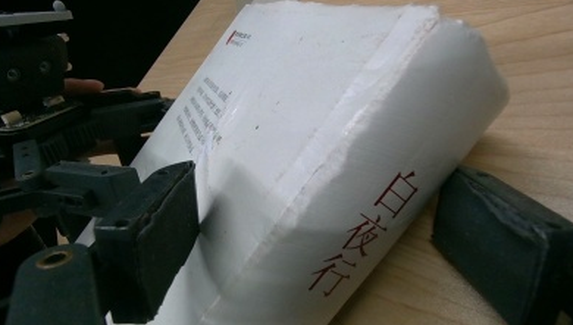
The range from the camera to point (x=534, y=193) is 91 millimetres.
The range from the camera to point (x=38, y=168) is 142 millimetres.
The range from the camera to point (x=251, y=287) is 76 millimetres.
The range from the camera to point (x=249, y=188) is 87 millimetres.
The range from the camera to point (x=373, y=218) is 75 millimetres.
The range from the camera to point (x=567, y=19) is 109 millimetres.
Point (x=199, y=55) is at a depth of 376 millimetres.
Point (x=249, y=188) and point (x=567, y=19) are 124 millimetres apart.
